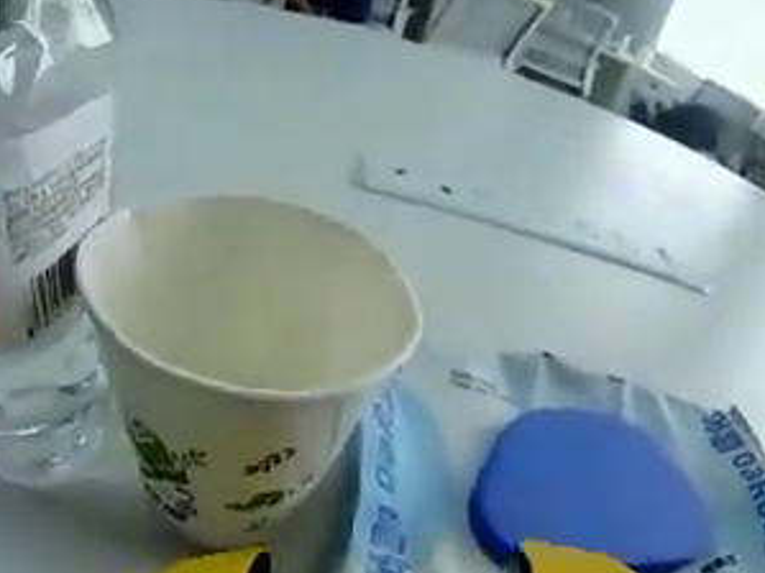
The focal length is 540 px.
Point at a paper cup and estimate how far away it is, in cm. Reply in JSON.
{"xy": [254, 321], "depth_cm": 14.7}
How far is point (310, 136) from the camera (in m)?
0.382
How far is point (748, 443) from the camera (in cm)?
21.4
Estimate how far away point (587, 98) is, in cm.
282.7
